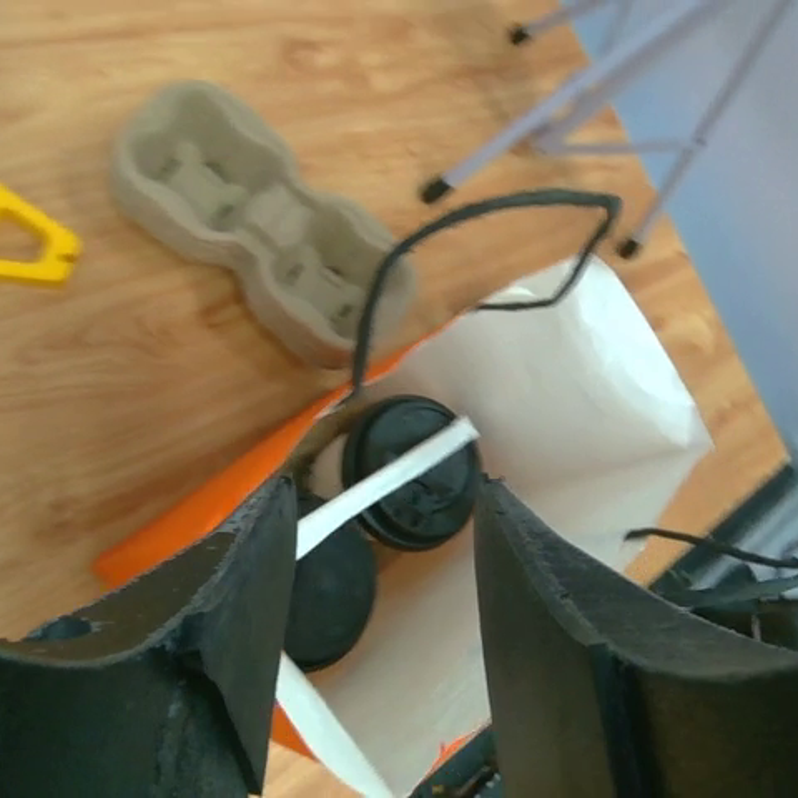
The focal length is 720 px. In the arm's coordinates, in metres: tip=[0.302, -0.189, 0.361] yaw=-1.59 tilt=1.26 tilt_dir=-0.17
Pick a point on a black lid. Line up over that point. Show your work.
Black lid: at (421, 514)
Going straight down, the gripper lands at: (139, 596)
Gap right in the image ≈ 0.127 m
Gap up in the image ≈ 0.041 m
Image right, in the arm's axes = (cos(yaw), sin(yaw)) = (cos(-1.59), sin(-1.59)) = (-0.019, -1.000)
Image up, in the arm's axes = (-sin(yaw), cos(yaw)) = (1.000, -0.019)
Move = gap right * image right + gap up * image up = 0.127 * (-0.019, -1.000) + 0.041 * (1.000, -0.019) = (0.039, -0.128) m
Target = tip + move = (0.302, -0.189) + (0.039, -0.128) = (0.341, -0.317) m
Length of the move = sqrt(0.039^2 + (-0.128)^2) = 0.134 m
Lined up before the move (within 0.02 m)? 0.134 >= 0.02, so no
